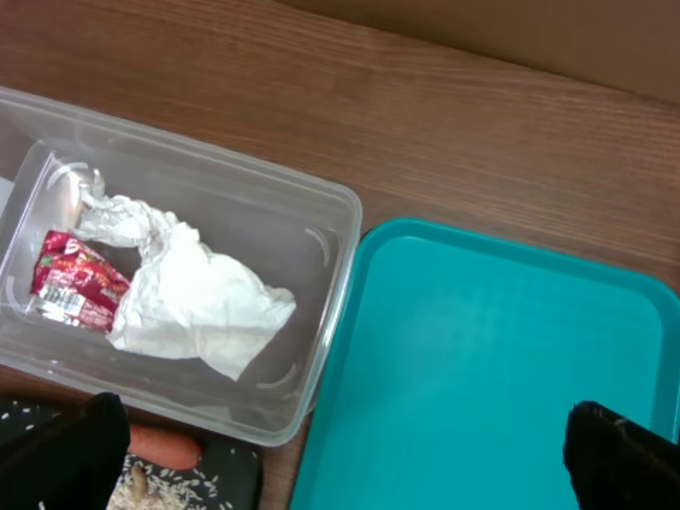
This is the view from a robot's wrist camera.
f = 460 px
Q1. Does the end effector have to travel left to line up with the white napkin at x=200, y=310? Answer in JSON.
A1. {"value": true}

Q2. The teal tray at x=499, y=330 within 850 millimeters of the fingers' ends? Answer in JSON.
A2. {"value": true}

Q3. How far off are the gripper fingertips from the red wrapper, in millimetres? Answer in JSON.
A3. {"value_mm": 362}

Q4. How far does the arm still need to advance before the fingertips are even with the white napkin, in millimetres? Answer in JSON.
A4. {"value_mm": 247}

